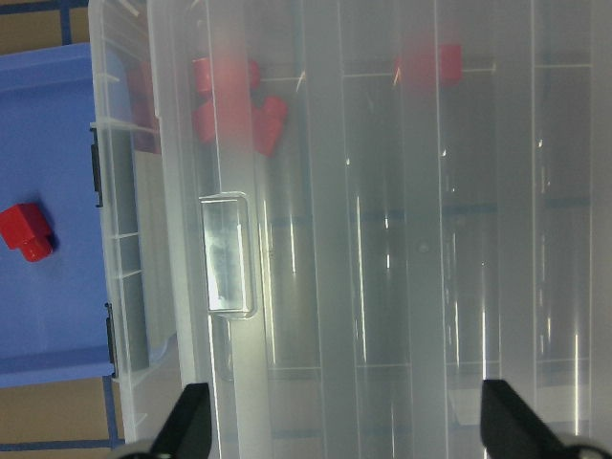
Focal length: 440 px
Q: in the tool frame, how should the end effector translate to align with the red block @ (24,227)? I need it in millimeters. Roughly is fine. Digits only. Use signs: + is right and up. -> [-298, 30]
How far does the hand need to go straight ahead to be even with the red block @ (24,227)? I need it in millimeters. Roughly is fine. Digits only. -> 283
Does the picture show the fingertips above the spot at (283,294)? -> no
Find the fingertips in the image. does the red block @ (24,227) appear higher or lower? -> higher
